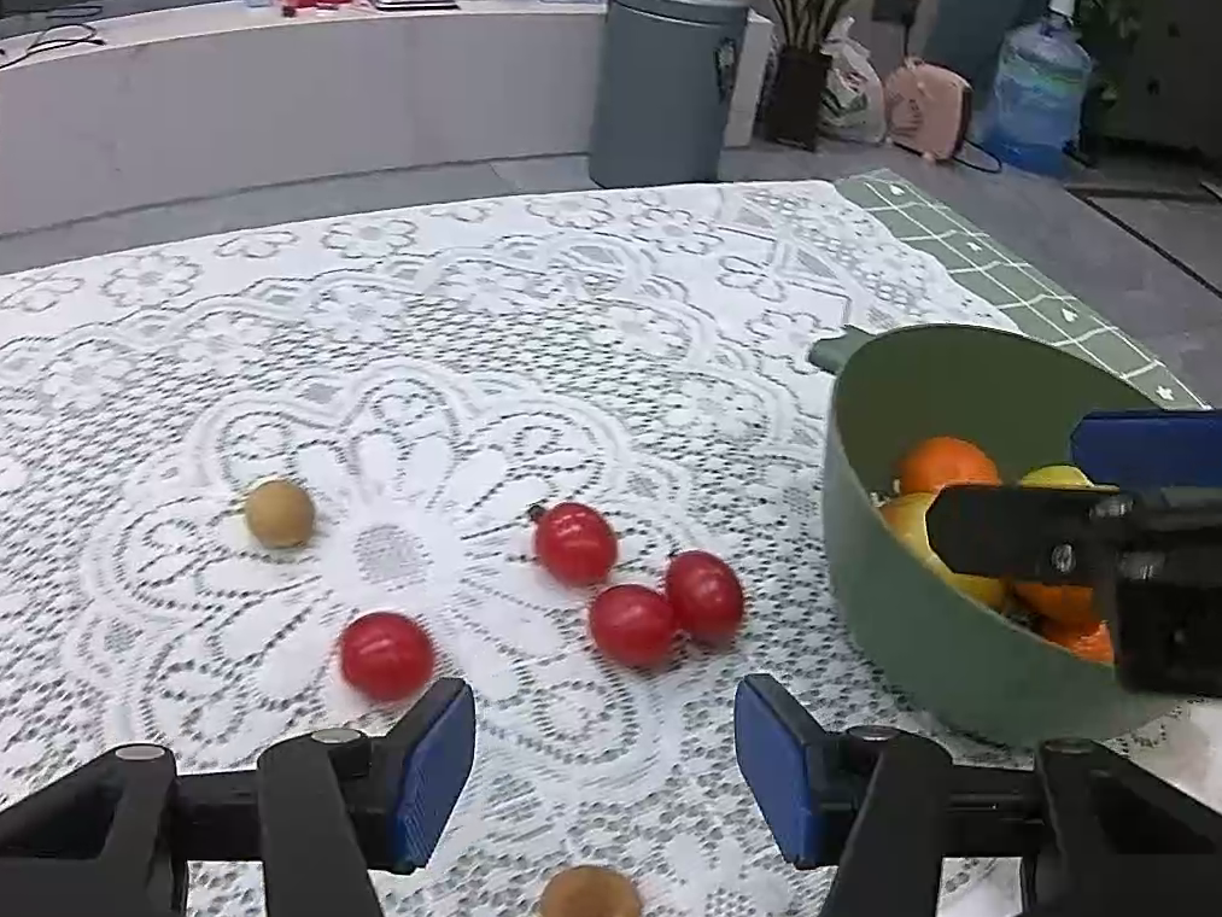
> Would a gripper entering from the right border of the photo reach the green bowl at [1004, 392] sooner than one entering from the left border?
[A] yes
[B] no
[A]
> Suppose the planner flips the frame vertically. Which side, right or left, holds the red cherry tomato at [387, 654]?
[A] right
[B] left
[B]
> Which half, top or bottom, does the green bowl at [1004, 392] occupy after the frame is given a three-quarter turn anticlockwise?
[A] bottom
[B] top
[A]
